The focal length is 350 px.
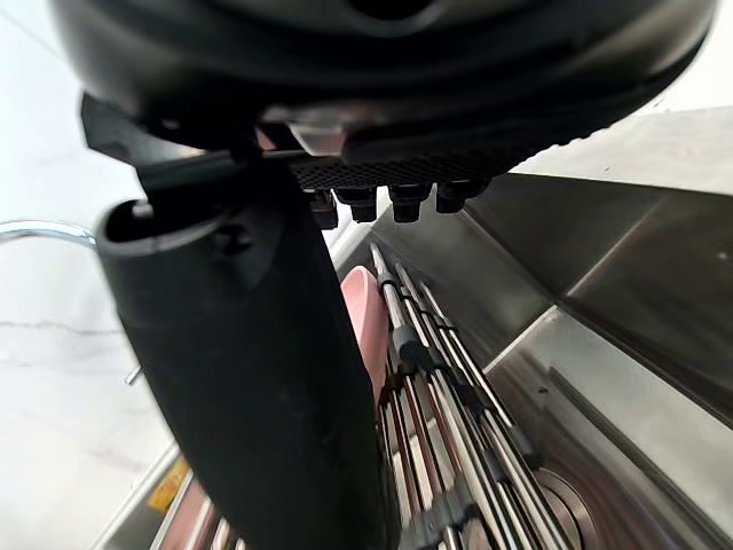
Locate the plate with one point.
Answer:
(364, 322)

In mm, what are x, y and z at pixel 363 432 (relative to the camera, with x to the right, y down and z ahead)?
(-2, 33, 74)

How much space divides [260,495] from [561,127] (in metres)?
0.082

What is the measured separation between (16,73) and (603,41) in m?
0.572

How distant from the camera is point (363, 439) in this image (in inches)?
2.91

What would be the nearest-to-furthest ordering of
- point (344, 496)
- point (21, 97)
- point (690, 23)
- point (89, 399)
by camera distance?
1. point (690, 23)
2. point (344, 496)
3. point (21, 97)
4. point (89, 399)

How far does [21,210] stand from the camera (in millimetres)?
410

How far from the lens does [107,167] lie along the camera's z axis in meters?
0.415

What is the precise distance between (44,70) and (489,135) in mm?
540

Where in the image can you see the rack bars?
(459, 401)

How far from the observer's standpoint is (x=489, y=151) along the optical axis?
72 millimetres

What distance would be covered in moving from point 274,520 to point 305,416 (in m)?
0.022

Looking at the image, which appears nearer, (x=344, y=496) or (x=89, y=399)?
(x=344, y=496)

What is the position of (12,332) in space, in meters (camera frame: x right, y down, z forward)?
(-0.491, 0.072, 0.462)

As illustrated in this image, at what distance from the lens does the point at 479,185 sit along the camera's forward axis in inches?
4.07

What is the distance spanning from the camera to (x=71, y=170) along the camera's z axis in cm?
40.7

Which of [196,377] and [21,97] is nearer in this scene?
[196,377]

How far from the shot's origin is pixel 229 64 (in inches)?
1.82

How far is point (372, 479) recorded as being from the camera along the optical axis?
0.078 m
